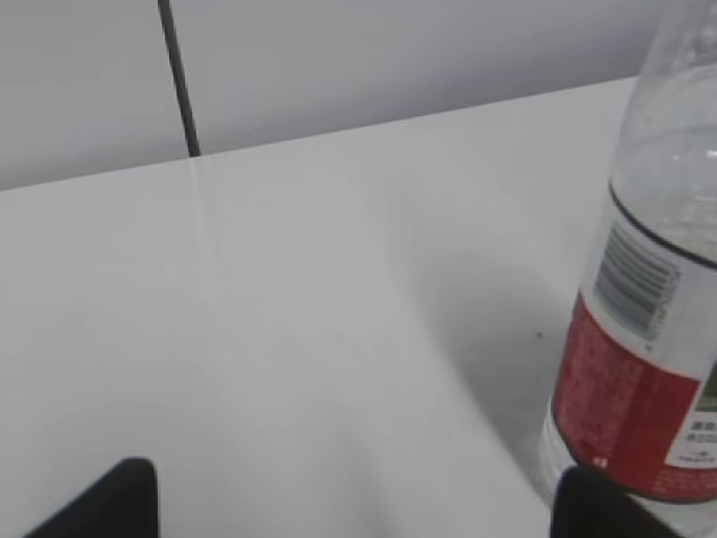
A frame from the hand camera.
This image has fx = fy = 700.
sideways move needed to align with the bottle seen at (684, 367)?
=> 7.7 centimeters right
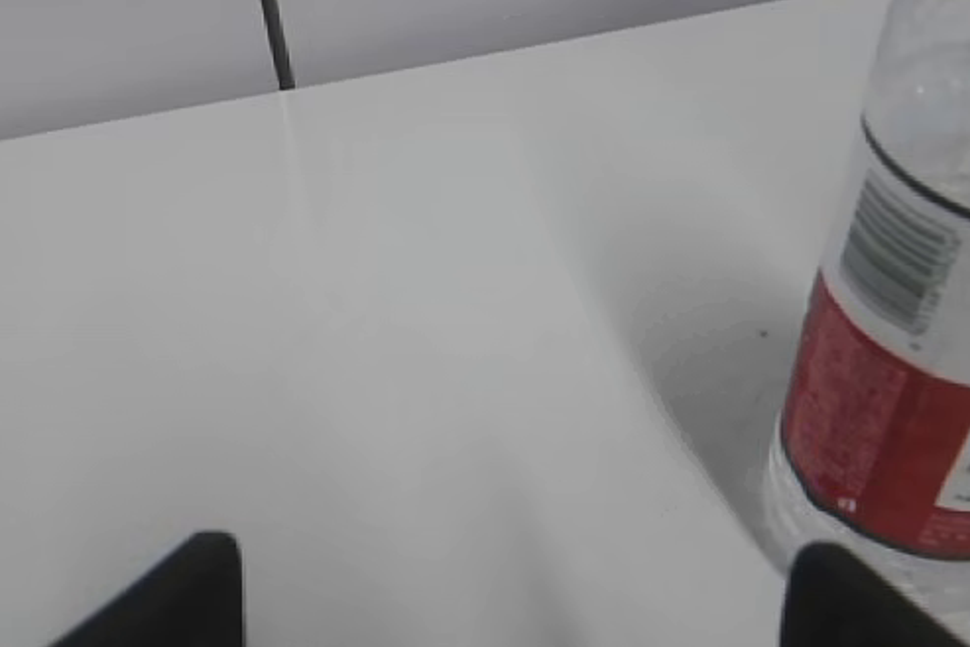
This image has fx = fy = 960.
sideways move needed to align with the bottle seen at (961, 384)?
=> 7.7 centimeters right
